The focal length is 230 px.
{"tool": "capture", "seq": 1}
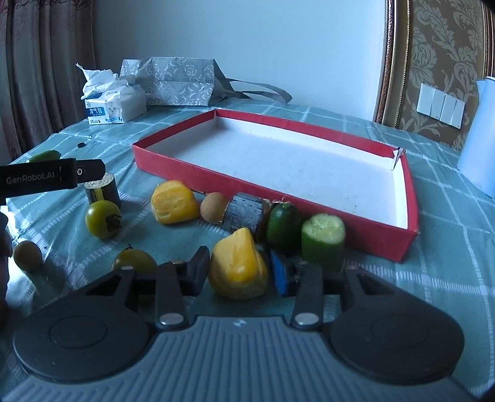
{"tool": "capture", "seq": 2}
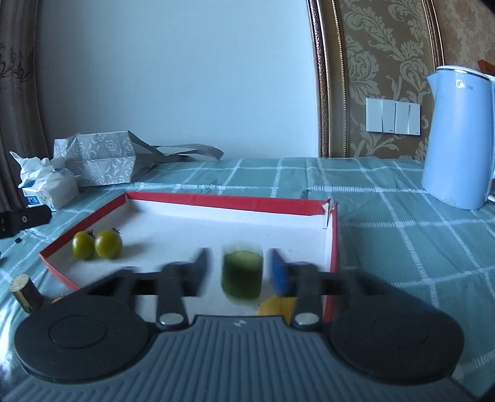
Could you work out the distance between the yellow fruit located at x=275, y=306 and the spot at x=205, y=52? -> Approx. 69.2cm
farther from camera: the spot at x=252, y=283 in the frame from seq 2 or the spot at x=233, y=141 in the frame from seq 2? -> The spot at x=233, y=141 in the frame from seq 2
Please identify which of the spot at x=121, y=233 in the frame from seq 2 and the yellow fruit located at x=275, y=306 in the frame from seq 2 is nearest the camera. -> The yellow fruit located at x=275, y=306 in the frame from seq 2
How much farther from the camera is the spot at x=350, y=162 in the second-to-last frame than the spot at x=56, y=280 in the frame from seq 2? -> 8.9cm
